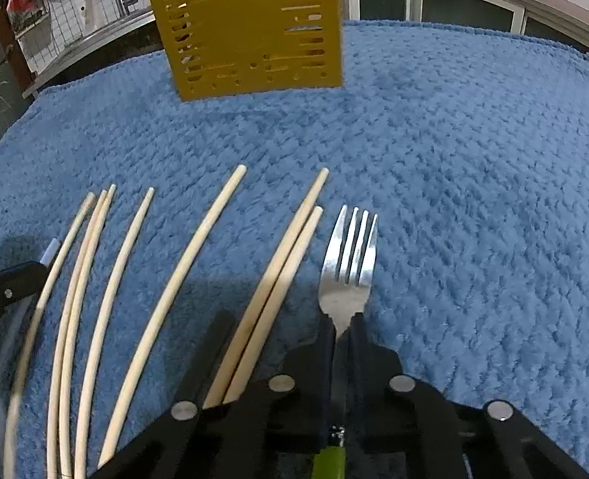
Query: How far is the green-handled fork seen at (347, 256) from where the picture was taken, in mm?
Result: 144
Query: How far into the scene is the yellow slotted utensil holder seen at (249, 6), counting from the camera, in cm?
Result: 19.0
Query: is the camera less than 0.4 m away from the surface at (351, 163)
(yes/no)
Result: yes
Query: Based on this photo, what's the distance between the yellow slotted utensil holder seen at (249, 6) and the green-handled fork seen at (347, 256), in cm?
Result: 19.8
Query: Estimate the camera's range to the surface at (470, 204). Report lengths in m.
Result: 0.153
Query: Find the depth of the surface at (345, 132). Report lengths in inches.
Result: 7.9
